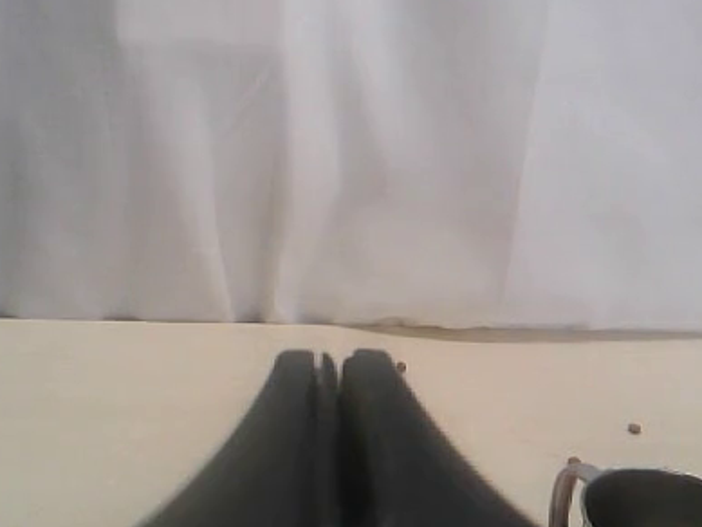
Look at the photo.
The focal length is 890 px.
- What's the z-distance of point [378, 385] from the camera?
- 10.5 cm
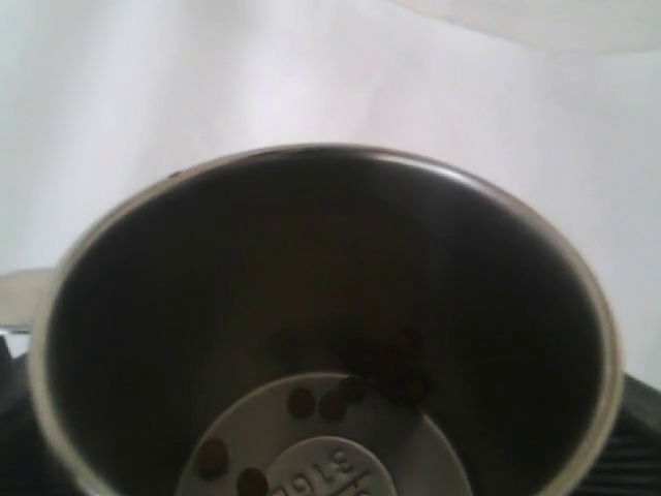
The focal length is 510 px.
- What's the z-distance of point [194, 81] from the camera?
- 35.6 cm
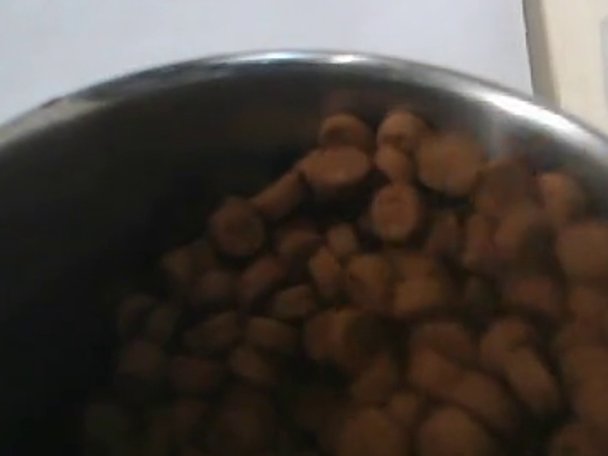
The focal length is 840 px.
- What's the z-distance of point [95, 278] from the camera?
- 11.5 cm
